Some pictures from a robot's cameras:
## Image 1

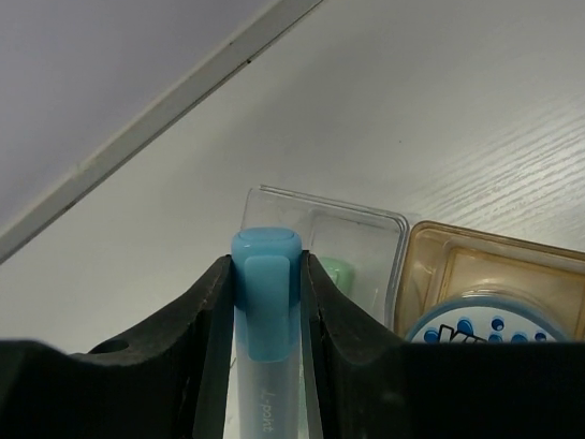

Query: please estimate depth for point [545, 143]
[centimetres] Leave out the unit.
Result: 20.4
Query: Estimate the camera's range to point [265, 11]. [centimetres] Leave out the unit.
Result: 29.5
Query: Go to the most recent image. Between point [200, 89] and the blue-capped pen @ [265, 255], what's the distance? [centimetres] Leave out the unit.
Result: 22.0
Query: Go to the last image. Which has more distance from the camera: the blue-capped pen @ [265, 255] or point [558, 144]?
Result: point [558, 144]
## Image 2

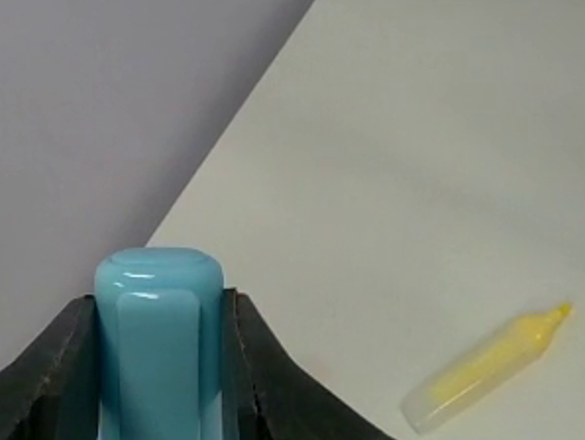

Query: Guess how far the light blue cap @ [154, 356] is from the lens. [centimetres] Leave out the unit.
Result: 13.6
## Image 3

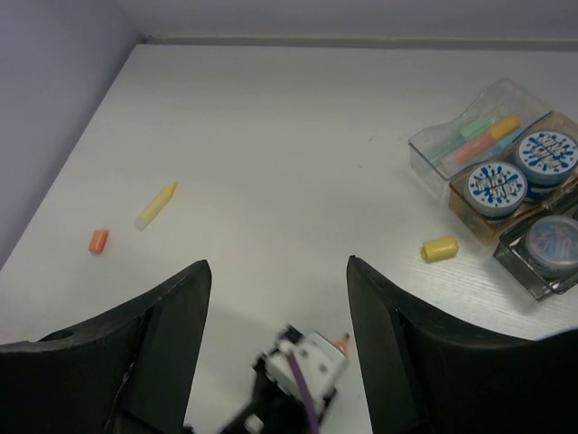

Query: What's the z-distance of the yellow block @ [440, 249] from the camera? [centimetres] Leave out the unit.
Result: 44.9
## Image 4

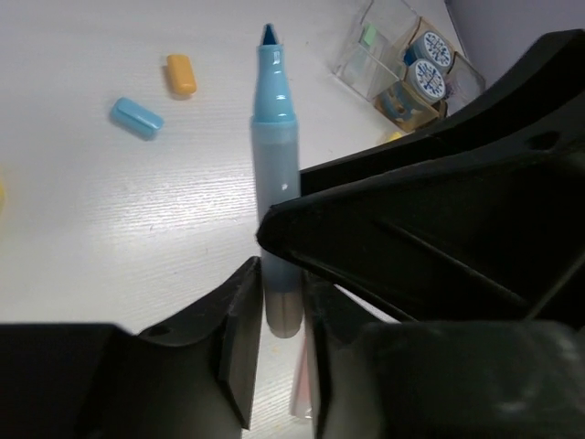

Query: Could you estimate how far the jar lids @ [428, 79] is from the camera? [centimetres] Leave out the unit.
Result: 49.2
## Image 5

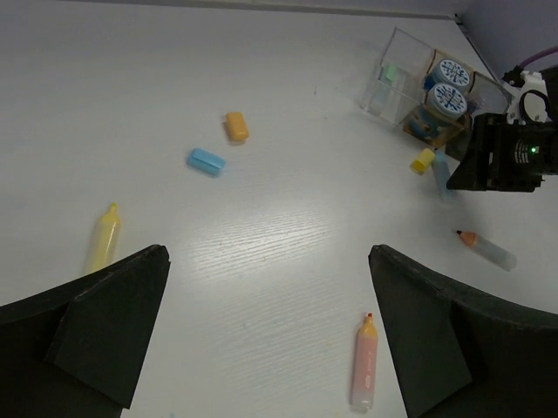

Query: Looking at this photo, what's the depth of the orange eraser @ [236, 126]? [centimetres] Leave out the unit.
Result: 45.6
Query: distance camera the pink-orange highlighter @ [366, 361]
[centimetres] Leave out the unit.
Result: 37.6
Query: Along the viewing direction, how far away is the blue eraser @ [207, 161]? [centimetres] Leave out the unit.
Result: 42.0
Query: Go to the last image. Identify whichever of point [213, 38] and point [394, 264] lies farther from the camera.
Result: point [213, 38]
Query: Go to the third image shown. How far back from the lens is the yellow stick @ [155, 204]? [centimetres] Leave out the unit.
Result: 63.7
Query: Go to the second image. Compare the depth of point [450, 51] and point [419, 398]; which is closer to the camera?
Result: point [419, 398]
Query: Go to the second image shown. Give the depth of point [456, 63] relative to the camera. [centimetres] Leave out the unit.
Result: 53.9
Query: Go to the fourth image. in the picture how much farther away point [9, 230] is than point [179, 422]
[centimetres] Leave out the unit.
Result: 22.0
